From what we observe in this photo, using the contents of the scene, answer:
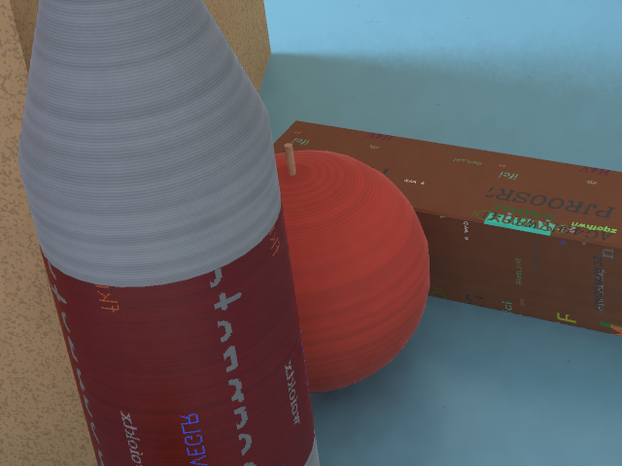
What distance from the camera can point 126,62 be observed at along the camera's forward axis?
0.295 m

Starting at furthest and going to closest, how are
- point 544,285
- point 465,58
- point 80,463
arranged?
point 465,58 → point 544,285 → point 80,463

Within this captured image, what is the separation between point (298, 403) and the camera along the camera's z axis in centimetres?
35.9

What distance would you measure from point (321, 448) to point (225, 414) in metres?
0.099

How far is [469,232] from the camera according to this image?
466 millimetres

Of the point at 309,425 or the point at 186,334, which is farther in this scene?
the point at 309,425

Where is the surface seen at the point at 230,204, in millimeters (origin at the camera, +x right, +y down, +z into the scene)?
(-18, -6, 312)

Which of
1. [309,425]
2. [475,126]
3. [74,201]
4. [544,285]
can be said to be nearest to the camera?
[74,201]

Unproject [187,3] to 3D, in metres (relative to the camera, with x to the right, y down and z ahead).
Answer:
(-0.027, -0.050, 0.302)

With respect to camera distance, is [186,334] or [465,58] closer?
[186,334]

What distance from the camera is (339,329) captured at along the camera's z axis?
1.355 feet

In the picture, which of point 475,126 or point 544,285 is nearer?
point 544,285

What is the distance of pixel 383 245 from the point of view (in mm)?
417

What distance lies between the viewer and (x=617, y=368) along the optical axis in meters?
0.448

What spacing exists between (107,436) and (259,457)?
3.9cm

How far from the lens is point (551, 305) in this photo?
0.467 meters

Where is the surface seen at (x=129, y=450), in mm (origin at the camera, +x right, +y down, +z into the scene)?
(-46, 55, 348)

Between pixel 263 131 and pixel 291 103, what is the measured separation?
306 mm

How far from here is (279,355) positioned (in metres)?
0.344

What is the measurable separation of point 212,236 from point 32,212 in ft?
0.147

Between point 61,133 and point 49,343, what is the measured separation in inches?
4.13

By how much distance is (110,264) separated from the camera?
0.312 meters

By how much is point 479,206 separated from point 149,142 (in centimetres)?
19.4
